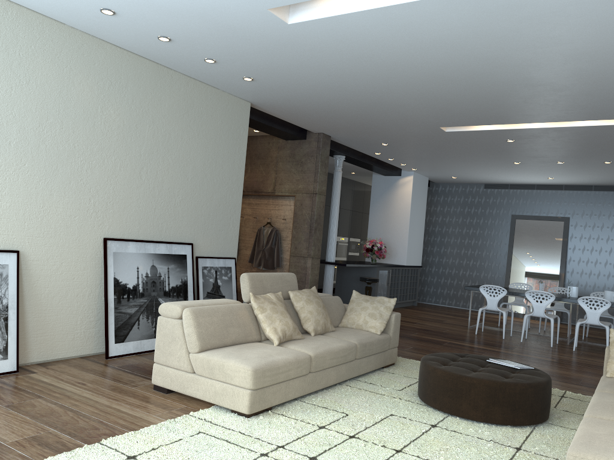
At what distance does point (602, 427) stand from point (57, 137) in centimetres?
463

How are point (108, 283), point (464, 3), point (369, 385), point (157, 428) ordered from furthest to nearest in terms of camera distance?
point (108, 283), point (369, 385), point (464, 3), point (157, 428)

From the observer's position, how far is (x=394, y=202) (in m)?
11.8

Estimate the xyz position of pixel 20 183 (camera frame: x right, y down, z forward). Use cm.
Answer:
(-239, -39, 444)

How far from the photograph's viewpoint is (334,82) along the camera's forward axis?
225 inches

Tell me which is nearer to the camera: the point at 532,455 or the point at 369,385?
the point at 532,455

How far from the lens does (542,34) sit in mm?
4040

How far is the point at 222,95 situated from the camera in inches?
253

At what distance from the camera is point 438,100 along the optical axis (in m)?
6.05

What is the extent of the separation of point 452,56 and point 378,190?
293 inches

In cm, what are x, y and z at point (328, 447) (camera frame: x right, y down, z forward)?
(13, 134, 327)

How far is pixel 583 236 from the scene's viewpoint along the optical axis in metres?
11.4

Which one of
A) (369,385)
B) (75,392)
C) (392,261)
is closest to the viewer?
(75,392)

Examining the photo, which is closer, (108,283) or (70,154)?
(70,154)

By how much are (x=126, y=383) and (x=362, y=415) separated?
1.91 m

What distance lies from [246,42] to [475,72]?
2.16 m

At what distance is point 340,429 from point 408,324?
5686 millimetres

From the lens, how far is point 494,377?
13.4 feet

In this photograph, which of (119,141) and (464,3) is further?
(119,141)

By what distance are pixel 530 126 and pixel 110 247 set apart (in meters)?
5.36

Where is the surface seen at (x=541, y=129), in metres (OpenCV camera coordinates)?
(3.07, -1.31, 6.95)

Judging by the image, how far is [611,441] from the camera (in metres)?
2.72

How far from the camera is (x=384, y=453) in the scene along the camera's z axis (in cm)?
325
